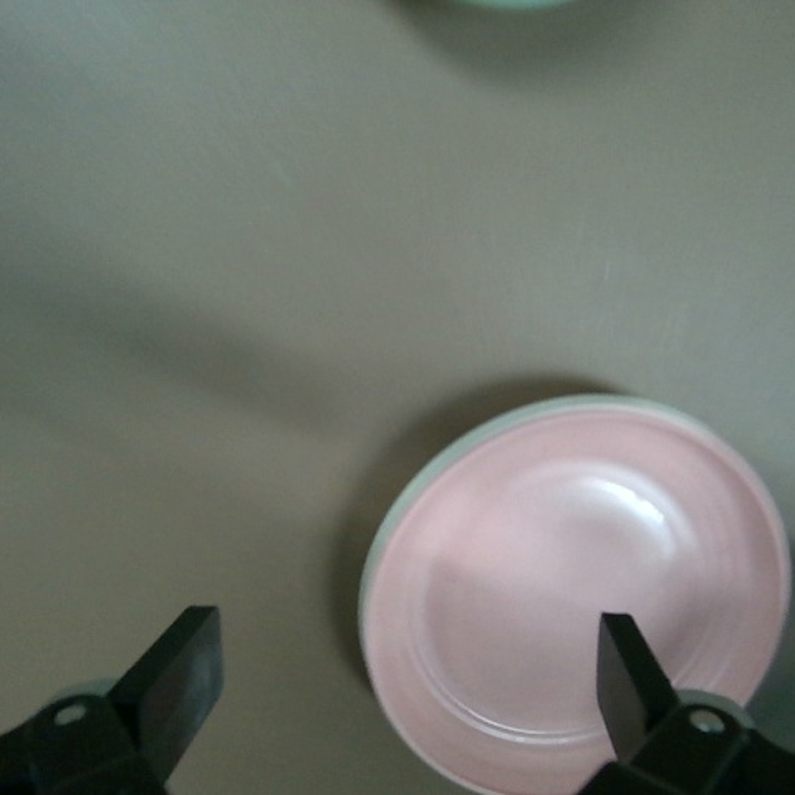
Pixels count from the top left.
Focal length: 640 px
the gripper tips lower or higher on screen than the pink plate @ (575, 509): lower
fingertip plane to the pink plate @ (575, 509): 5.3 inches
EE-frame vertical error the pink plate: 0.1 inches up
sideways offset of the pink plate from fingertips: 2.7 inches right
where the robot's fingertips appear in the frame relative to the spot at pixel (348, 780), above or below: above
